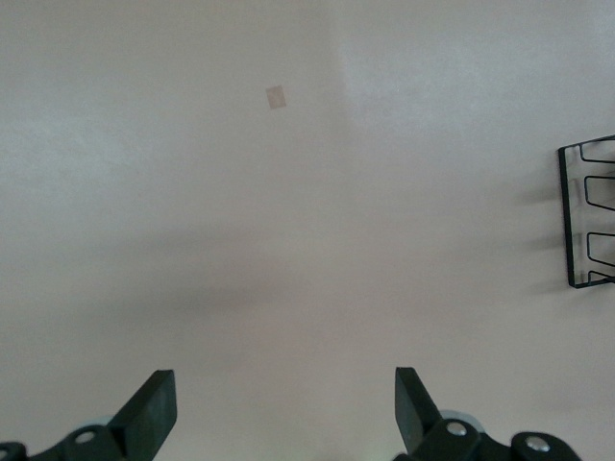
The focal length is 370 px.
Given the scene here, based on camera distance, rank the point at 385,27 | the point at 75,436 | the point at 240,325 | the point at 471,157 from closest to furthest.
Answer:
the point at 75,436 < the point at 385,27 < the point at 471,157 < the point at 240,325

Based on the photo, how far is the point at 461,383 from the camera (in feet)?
2.058

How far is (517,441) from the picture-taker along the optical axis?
9.7 centimetres

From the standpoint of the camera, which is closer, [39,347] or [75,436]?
[75,436]

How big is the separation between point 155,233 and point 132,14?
31.0 cm

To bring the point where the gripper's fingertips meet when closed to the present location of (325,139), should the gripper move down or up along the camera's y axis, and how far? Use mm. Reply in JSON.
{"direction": "up", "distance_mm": 202}

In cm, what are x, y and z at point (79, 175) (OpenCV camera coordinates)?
(-34.8, -8.9, 55.6)

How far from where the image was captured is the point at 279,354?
24.23 inches

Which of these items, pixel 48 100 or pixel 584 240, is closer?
pixel 48 100

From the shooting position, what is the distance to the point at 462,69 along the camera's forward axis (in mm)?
528

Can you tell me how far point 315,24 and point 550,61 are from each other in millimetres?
338

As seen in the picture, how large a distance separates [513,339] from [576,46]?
0.450m

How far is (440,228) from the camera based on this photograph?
57.4cm

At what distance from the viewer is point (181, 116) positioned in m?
0.539

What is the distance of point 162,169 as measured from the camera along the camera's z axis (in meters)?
0.555

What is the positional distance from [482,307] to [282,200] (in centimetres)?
36.5

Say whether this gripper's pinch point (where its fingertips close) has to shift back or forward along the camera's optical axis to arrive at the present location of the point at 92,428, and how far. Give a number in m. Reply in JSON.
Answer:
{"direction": "back", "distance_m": 0.057}

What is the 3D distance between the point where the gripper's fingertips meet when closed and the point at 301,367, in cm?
48.3

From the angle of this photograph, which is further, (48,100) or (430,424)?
(48,100)

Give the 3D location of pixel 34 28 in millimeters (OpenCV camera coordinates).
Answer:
(-384, -287, 515)

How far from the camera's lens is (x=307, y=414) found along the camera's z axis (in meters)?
0.638

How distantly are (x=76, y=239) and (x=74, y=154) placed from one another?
13.1 centimetres

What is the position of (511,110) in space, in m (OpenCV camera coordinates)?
(0.294, -0.181, 0.540)

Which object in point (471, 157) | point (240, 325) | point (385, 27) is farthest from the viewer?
point (240, 325)

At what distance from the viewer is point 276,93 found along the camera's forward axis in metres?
0.534

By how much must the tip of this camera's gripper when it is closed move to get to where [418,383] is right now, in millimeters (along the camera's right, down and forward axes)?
(49, -9, -31)

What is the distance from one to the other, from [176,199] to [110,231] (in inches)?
4.65
